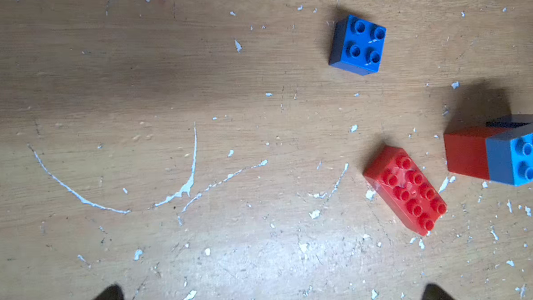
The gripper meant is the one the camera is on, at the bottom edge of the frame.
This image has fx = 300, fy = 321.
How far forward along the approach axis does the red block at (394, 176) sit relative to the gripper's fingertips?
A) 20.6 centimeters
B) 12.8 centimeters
B
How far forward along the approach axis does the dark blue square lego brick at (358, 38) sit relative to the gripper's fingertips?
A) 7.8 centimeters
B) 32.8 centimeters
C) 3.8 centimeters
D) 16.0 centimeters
D
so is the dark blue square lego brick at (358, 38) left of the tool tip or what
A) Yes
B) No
B
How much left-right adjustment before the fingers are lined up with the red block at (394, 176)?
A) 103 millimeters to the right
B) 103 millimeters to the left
A
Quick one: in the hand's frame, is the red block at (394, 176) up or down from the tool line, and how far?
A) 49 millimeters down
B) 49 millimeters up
A
